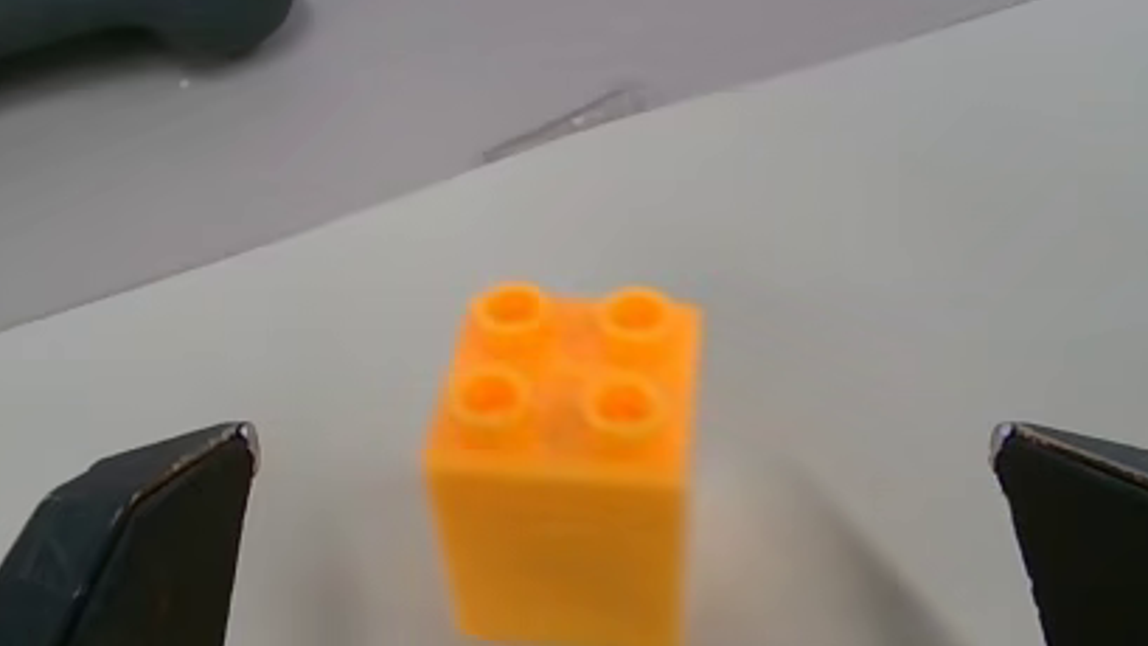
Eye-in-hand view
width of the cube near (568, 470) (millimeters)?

31

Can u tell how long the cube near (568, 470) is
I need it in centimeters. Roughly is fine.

5

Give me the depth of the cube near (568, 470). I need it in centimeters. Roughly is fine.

13

